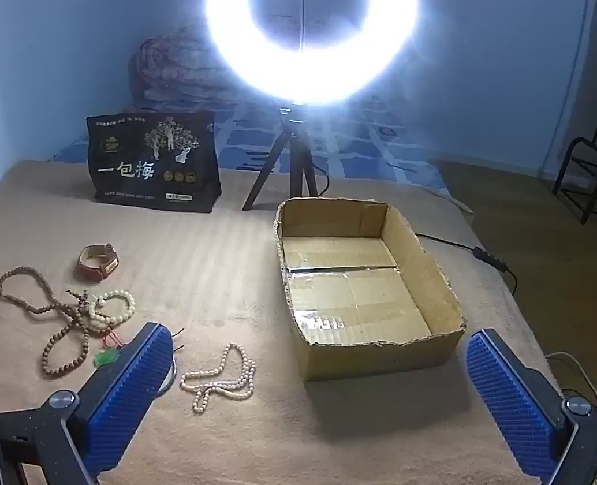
which farther the point at x=222, y=412 vs the point at x=495, y=401 = The point at x=222, y=412
sensor-to-point at x=295, y=375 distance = 343 mm
sensor-to-point at x=401, y=163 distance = 874 mm
front-most of the point at x=359, y=454, the point at x=553, y=248 = The point at x=359, y=454
camera depth of the point at x=188, y=452 = 262 mm
straight-line distance the point at x=295, y=375 to the point at x=188, y=452 = 134 mm
